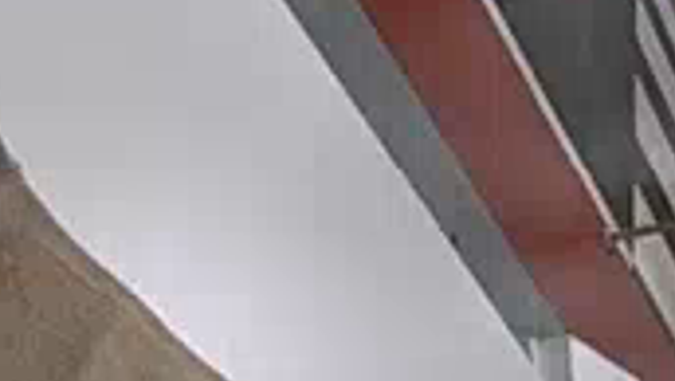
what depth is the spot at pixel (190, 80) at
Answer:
41.9 centimetres.
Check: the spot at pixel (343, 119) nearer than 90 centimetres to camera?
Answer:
Yes.
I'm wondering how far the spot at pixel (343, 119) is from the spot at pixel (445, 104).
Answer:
221.1 centimetres.
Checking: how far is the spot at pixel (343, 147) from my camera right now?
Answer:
52.8 centimetres.
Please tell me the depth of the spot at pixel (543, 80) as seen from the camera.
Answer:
359.7 centimetres.
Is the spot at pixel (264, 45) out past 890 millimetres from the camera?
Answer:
No.
